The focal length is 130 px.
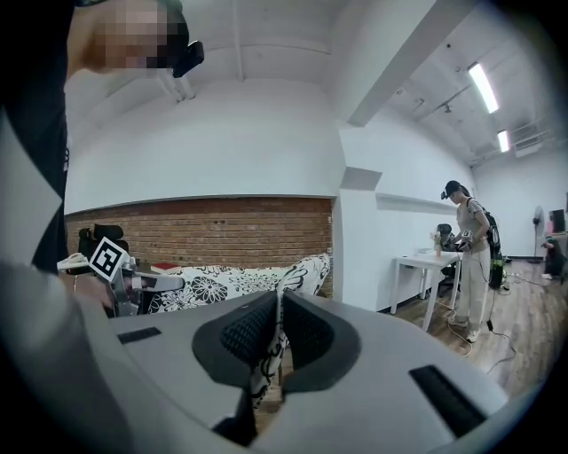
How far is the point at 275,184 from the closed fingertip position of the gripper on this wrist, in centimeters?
112.4

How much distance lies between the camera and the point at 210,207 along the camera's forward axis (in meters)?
1.212

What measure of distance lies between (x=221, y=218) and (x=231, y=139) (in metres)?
0.784

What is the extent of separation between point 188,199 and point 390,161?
7.722ft

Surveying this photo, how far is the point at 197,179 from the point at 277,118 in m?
1.034

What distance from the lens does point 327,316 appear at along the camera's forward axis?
0.212ft

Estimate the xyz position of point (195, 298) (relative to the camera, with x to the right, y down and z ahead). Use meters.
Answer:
(-0.184, 0.153, 0.236)

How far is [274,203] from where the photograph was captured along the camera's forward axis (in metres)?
1.281

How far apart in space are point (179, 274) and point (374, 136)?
1.950 m

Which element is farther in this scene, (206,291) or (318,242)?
(318,242)

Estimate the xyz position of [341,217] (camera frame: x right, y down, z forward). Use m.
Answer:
(0.532, -0.078, 1.154)

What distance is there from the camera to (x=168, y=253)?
113.0 centimetres

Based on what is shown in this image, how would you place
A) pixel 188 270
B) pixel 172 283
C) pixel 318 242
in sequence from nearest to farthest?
1. pixel 172 283
2. pixel 188 270
3. pixel 318 242

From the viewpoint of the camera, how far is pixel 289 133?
3.946 feet

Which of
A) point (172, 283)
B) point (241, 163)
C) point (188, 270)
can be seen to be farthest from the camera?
point (241, 163)

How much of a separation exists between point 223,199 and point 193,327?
133.3cm

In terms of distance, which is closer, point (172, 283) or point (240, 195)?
point (172, 283)

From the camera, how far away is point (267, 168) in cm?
114.9

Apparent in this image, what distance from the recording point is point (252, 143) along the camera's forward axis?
3.779 feet

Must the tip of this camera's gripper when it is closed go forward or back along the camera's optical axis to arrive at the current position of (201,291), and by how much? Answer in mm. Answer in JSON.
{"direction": "forward", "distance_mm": 144}

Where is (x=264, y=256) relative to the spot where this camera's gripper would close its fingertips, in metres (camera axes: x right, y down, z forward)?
(-0.158, 0.234, 1.130)

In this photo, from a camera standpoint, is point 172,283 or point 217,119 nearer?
point 172,283

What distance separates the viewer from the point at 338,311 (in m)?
0.069

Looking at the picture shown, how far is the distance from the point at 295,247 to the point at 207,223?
88.3 centimetres

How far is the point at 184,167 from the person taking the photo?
1065 millimetres

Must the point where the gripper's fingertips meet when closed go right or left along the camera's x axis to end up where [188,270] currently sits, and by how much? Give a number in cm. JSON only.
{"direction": "left", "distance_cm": 22.0}

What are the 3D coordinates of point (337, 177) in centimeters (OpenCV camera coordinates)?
(51.5, -45.3, 115.8)
